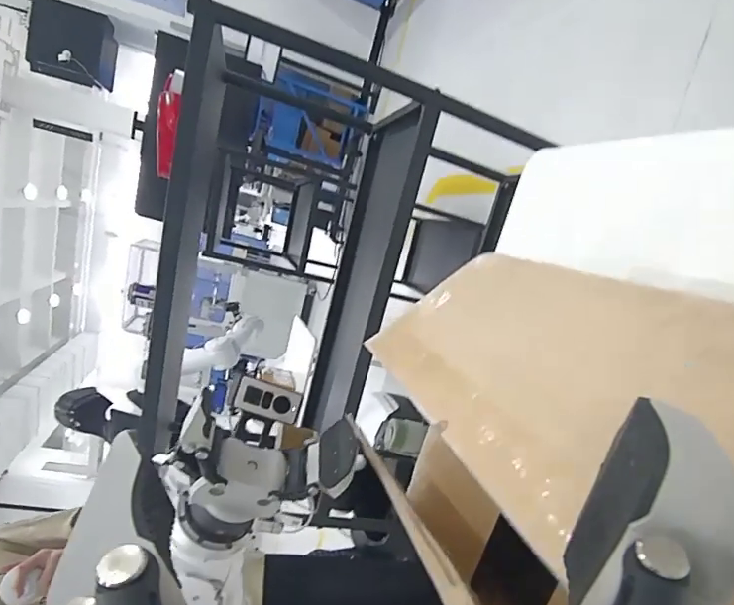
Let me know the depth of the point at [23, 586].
about 72.1 cm

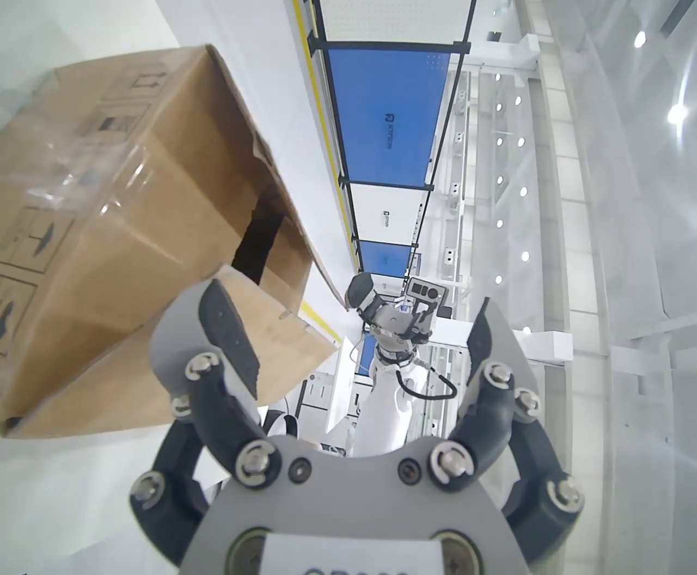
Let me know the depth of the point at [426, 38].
about 175.7 cm

